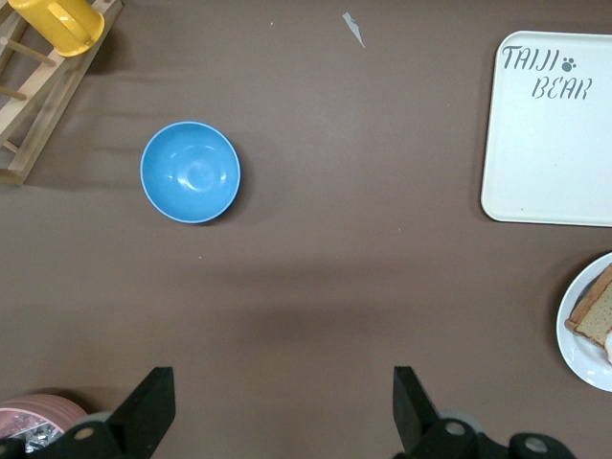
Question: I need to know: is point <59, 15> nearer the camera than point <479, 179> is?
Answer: yes

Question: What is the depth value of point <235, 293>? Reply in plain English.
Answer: The photo places point <235, 293> at a depth of 55.8 cm.

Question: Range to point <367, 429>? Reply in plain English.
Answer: The photo places point <367, 429> at a depth of 57.8 cm.

